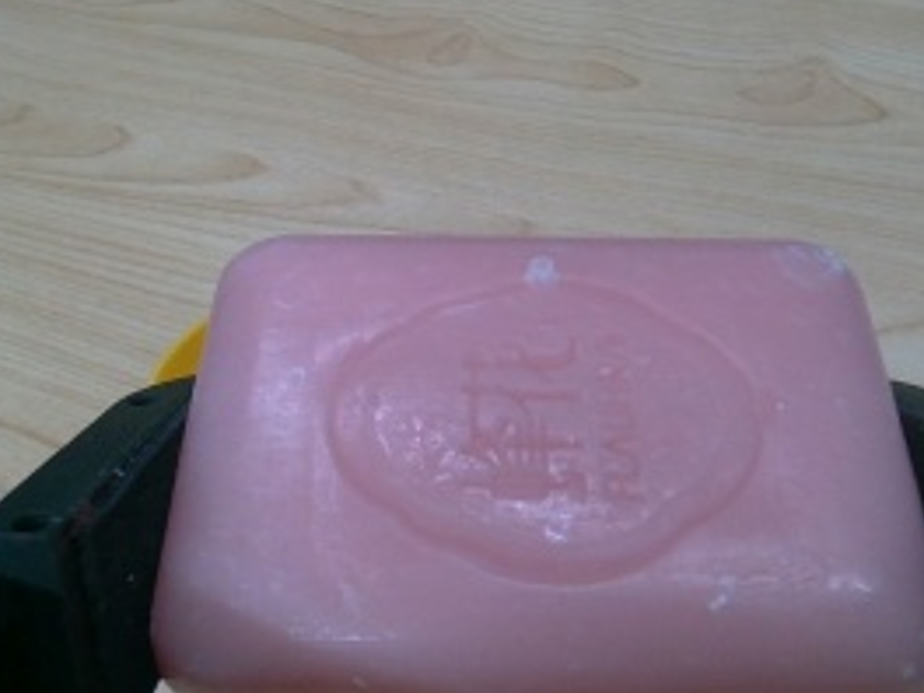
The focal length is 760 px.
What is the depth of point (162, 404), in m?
0.085
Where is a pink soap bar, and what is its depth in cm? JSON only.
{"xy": [547, 495], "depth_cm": 7.2}
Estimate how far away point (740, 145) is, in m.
0.205
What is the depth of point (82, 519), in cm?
6.5
